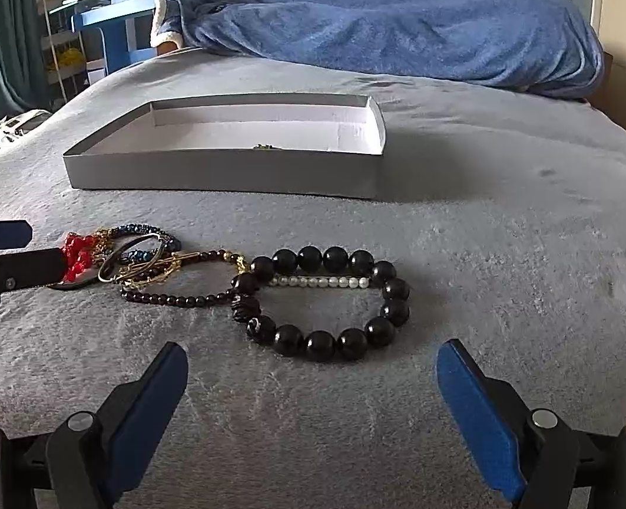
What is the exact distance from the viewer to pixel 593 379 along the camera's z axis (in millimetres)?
134

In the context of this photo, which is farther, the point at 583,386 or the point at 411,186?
the point at 411,186

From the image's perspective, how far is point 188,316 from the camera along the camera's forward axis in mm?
174

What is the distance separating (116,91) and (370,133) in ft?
1.80

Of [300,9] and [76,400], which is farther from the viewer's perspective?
[300,9]

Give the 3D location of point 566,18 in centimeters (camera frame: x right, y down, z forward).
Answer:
(72.1, -66.3, 66.9)

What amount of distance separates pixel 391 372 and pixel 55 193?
0.34 meters

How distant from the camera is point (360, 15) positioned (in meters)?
0.85

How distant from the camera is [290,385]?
0.471ft

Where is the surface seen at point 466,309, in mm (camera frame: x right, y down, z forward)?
(81, 29, 179)

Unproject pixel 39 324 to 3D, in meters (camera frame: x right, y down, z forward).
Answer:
(-0.155, 0.040, 0.159)

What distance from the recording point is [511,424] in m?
0.07

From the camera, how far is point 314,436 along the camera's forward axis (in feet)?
0.41

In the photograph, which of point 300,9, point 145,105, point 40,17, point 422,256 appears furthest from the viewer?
point 40,17

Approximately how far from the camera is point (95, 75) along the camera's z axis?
5.263 ft

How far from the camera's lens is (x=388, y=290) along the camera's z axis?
0.594ft

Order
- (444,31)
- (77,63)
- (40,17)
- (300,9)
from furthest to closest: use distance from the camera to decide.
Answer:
(77,63), (40,17), (300,9), (444,31)

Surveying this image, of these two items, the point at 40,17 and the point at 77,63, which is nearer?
the point at 40,17

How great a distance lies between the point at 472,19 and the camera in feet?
2.63

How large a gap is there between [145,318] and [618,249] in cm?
34.7

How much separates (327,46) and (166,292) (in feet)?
3.02

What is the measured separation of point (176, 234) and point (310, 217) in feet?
0.30

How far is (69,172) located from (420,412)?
33.9 cm
